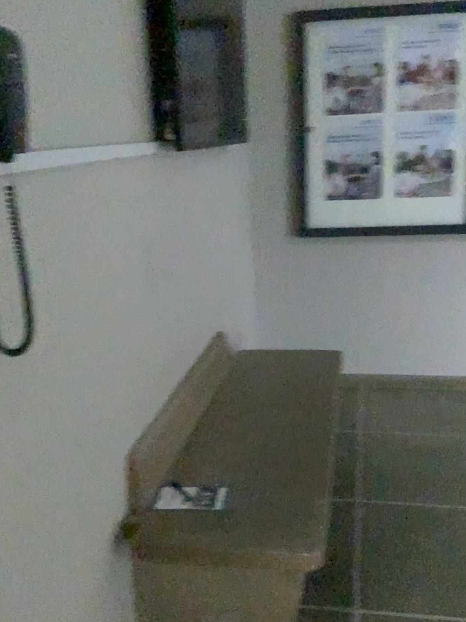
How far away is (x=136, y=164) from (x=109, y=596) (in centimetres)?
119

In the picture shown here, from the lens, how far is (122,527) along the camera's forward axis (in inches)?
77.8

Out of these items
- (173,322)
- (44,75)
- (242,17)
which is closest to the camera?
(44,75)

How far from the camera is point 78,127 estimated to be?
171 centimetres

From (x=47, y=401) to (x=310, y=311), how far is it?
9.07ft

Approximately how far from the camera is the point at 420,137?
151 inches

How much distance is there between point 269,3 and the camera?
3.79 meters

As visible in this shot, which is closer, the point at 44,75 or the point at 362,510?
the point at 44,75

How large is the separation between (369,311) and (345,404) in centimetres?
56

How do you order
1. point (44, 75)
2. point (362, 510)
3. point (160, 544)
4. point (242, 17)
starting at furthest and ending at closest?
1. point (242, 17)
2. point (362, 510)
3. point (160, 544)
4. point (44, 75)

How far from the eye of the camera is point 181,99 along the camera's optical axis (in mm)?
2387

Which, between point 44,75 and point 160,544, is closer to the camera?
point 44,75

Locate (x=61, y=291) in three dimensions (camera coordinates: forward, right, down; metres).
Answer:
(1.60, -0.37, -0.04)

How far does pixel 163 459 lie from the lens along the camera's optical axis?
2248mm

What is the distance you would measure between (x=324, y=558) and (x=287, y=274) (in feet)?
6.38

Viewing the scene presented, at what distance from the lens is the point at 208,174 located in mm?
3114

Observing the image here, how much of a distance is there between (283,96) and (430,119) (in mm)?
773

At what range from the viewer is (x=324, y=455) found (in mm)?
2306

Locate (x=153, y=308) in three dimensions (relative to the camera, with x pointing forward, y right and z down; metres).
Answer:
(2.29, -0.25, -0.01)

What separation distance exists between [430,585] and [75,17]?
6.41 ft

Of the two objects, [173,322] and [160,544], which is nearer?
[160,544]

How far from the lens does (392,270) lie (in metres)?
4.03

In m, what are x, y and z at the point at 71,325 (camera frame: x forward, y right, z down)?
(1.66, -0.37, 0.03)
